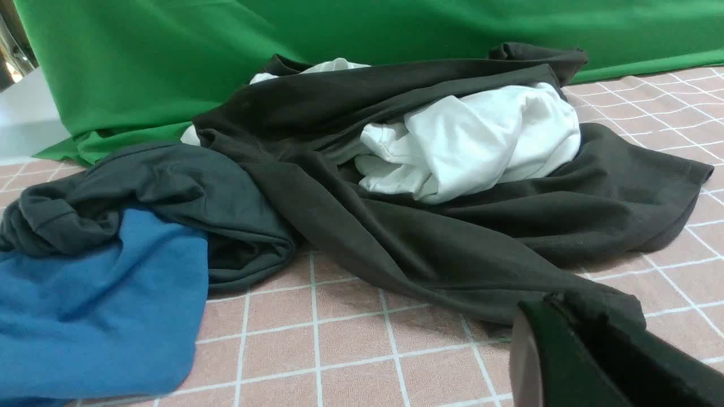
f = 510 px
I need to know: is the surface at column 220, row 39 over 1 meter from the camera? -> No
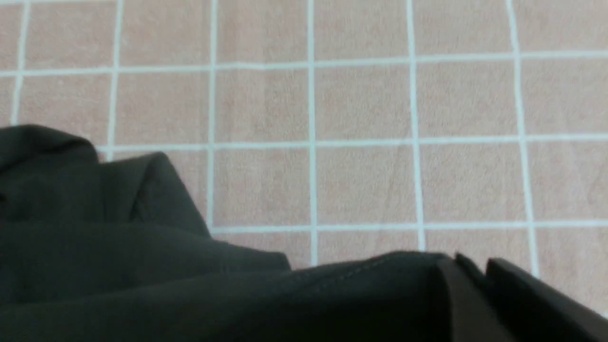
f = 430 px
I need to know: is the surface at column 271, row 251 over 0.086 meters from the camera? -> Yes
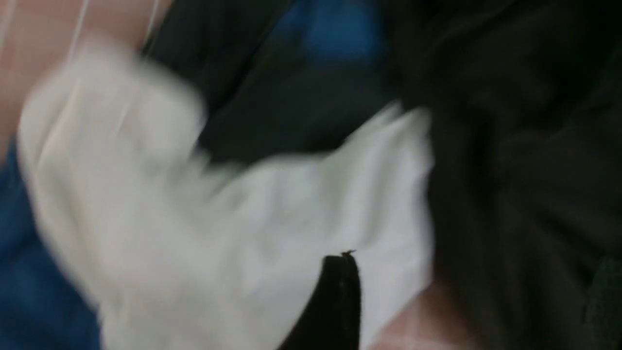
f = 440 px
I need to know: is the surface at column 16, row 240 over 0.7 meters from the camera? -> No
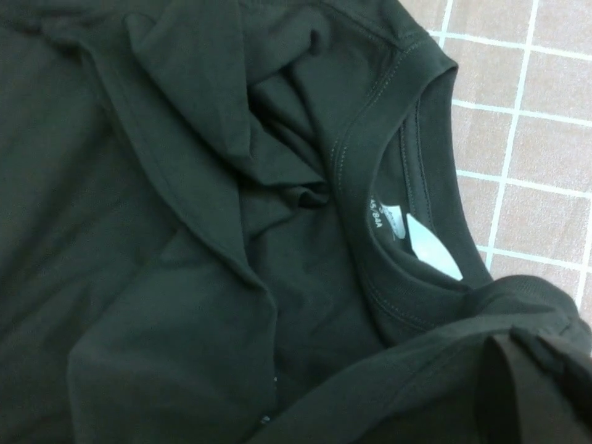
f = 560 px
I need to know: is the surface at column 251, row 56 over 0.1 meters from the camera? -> Yes
